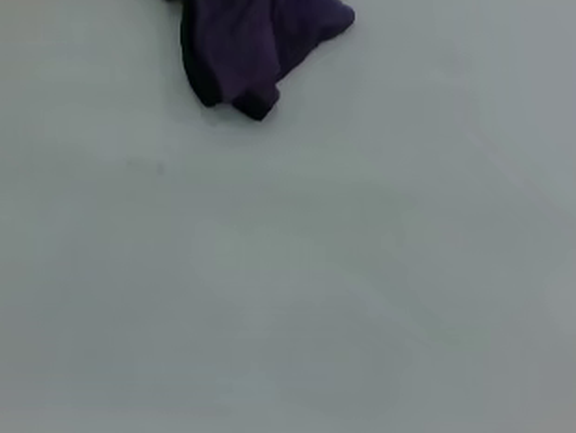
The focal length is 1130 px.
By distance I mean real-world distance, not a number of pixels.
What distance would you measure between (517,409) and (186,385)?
0.144m

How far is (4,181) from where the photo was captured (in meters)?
0.537

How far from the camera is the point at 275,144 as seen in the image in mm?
563

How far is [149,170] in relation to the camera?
548 mm

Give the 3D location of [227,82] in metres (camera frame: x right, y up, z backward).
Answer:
(-0.030, 0.067, -0.563)

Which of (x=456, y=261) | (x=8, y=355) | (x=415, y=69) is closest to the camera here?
(x=8, y=355)

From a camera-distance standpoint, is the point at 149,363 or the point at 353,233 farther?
the point at 353,233

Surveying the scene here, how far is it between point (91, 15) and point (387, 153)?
173 mm

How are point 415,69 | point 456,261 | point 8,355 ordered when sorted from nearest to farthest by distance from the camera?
1. point 8,355
2. point 456,261
3. point 415,69

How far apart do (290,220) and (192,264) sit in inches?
2.09

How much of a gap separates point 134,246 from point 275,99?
10.7cm

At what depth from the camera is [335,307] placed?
518 mm

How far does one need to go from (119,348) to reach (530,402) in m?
0.181

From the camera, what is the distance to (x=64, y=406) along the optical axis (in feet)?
1.581

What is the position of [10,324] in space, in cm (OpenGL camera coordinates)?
(-12.4, -4.8, -49.9)

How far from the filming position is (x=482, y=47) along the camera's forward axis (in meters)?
0.606

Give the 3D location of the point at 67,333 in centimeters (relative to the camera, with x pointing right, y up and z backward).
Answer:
(-9.8, -5.2, -49.9)

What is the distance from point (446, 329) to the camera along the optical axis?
0.517m

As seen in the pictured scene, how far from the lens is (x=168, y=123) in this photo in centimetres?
56.3

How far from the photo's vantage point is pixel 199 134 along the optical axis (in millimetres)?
561

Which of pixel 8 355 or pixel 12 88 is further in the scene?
pixel 12 88

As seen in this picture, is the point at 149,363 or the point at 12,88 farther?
the point at 12,88

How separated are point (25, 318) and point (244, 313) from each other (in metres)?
0.099
